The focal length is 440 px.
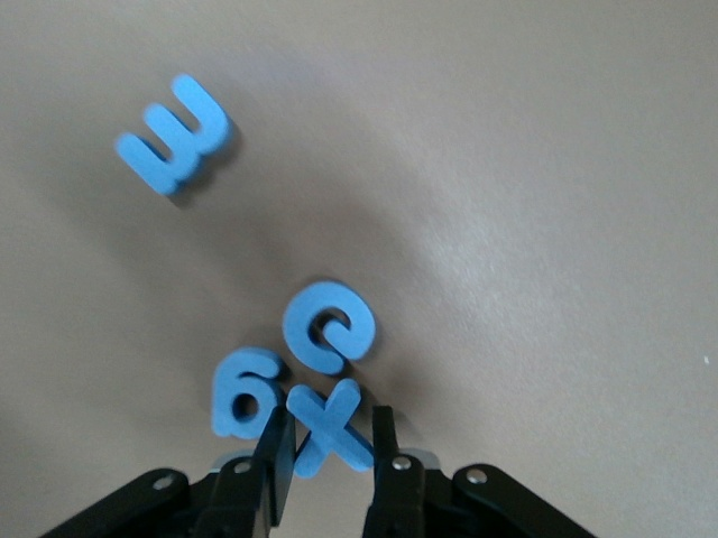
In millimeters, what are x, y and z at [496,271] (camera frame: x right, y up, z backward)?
(47, 0, -153)

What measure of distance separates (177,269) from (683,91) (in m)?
0.185

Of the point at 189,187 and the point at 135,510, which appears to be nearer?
the point at 135,510

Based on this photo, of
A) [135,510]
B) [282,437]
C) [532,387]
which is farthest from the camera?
[532,387]

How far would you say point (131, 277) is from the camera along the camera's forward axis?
0.503 ft

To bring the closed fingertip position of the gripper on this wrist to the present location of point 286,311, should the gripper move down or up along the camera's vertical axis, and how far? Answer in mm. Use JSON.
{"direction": "up", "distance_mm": 46}

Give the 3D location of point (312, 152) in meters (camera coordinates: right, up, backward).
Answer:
(-0.017, 0.040, -0.149)

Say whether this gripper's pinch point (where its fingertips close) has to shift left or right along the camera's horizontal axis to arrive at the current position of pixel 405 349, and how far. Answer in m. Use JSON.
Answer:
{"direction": "right", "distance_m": 0.027}

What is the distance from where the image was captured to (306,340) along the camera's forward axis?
148mm

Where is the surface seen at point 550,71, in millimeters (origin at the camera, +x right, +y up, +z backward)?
(64, 68, -146)

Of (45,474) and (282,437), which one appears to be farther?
(45,474)

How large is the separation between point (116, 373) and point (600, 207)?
0.183 meters

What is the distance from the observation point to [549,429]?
159 mm

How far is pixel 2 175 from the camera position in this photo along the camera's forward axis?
0.149 meters

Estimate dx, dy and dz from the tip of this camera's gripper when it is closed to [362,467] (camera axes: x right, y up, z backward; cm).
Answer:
(1.1, -0.7, 1.7)

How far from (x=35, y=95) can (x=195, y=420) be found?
0.126m

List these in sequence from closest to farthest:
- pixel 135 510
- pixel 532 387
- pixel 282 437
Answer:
pixel 135 510, pixel 282 437, pixel 532 387

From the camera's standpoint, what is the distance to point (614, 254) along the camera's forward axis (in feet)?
0.499

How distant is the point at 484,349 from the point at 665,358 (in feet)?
0.218

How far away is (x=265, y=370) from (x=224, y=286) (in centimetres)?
3.3

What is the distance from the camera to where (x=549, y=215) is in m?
0.151

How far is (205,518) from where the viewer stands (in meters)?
0.089

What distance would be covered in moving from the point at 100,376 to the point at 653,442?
205mm

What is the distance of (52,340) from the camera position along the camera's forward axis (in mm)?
155

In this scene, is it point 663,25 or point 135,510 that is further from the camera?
point 663,25

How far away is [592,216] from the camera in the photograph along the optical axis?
15.1cm

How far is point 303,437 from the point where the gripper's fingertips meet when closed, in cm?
1.2
